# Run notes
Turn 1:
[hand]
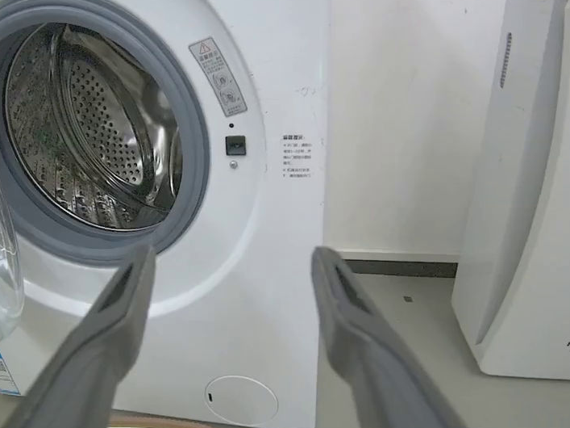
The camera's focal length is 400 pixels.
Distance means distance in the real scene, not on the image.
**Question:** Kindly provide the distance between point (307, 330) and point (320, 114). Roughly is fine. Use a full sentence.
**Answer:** Measured point to point, point (307, 330) and point (320, 114) are 27 cm apart.

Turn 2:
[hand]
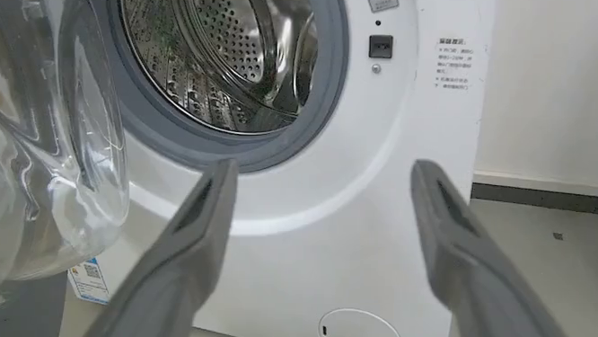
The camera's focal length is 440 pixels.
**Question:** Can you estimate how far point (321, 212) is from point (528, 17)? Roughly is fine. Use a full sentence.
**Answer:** Between point (528, 17) and point (321, 212), the distance is 58 cm.

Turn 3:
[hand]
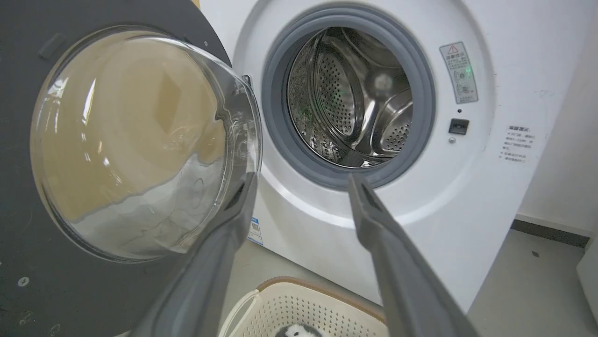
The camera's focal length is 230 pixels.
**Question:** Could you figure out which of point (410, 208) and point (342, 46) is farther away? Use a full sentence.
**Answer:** Between point (342, 46) and point (410, 208), the one that lies farther from the camera is point (342, 46).

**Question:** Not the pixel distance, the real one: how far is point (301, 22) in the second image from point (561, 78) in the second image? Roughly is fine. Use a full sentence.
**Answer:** The Euclidean distance from point (301, 22) in the second image to point (561, 78) in the second image measures 50 cm.

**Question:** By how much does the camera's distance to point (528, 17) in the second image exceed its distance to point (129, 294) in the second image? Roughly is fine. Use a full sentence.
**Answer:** The additional distance from the camera to point (528, 17) in the second image, beyond point (129, 294) in the second image, is 70 cm.

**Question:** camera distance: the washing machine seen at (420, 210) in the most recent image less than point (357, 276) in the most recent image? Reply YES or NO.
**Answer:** YES

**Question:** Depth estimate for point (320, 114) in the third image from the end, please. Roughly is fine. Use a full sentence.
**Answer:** The depth of point (320, 114) in the third image from the end is 40 cm.

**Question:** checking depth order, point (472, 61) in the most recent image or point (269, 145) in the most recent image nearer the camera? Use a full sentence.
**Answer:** Out of point (472, 61) in the most recent image and point (269, 145) in the most recent image, closest to the camera is point (472, 61) in the most recent image.

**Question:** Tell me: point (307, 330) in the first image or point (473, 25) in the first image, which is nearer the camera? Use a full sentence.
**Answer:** The nearer to the camera, of point (307, 330) in the first image and point (473, 25) in the first image, is point (307, 330) in the first image.

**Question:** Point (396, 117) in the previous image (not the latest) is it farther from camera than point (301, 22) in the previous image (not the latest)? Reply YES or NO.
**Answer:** NO

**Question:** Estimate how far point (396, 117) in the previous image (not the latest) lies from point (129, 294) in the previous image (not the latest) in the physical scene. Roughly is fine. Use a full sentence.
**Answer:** Measured point to point, point (129, 294) in the previous image (not the latest) and point (396, 117) in the previous image (not the latest) are 39 cm apart.

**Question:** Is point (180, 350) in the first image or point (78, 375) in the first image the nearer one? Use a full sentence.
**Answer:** Of point (180, 350) in the first image and point (78, 375) in the first image, the lower depth value goes to point (78, 375) in the first image.

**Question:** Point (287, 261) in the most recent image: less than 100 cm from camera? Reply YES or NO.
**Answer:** YES

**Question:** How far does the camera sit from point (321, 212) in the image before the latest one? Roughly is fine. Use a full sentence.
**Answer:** From where the picture was taken, point (321, 212) in the image before the latest one is about 52 cm away.

